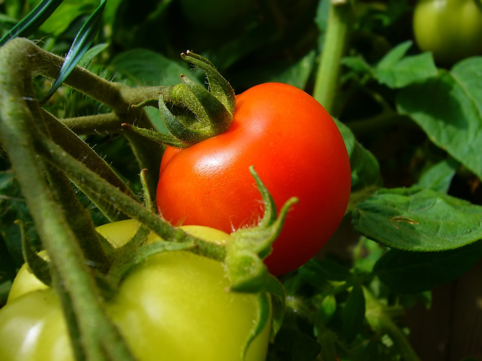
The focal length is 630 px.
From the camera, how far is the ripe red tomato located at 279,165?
18.4 centimeters

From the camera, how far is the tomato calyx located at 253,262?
14.9 centimeters

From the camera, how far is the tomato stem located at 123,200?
15.2 centimeters

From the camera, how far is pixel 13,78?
15.3 centimeters

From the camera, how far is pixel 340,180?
19.6 centimeters

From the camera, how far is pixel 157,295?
15.1 centimeters

